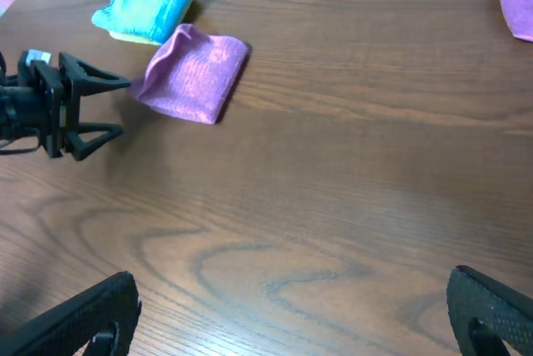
In the real world, how wide is the purple cloth at 184,87 (millimeters)? No need to be exact.
about 116 mm
Camera-to-purple cloth at 184,87 range (millimeters)? No need to be exact.
about 461 mm
